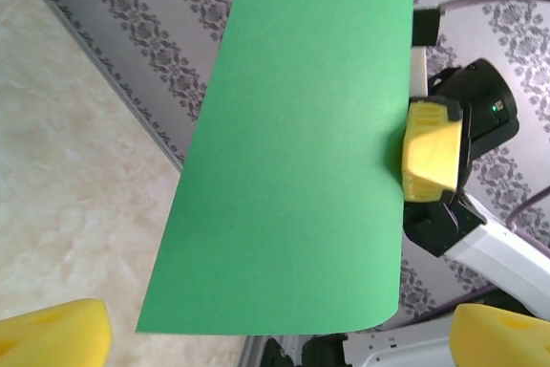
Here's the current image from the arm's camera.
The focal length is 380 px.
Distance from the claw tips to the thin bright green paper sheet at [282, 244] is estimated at 47 mm.
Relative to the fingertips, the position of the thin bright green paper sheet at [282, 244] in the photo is higher.
